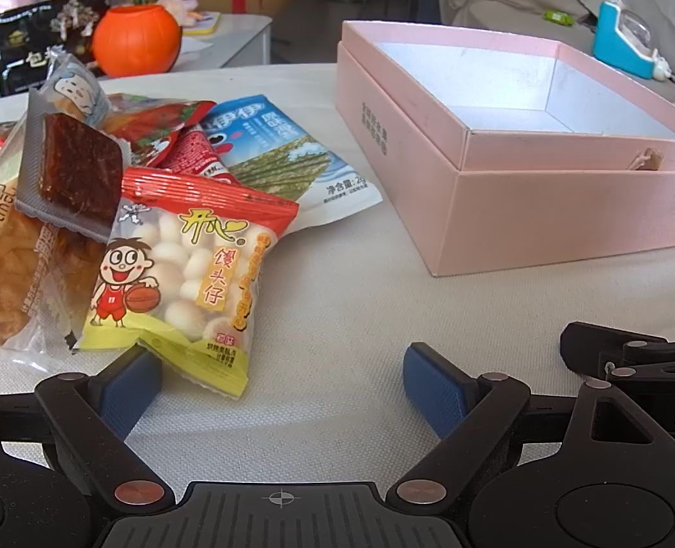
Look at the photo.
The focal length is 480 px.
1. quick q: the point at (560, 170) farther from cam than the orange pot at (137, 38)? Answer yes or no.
no
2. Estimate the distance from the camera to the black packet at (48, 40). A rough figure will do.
64 cm
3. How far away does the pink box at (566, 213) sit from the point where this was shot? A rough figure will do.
19 cm
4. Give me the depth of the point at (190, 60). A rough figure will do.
81 cm
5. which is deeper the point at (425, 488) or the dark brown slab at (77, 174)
the dark brown slab at (77, 174)
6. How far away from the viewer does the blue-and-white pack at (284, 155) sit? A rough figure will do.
23 cm
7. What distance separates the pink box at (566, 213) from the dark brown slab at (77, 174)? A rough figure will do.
20 cm
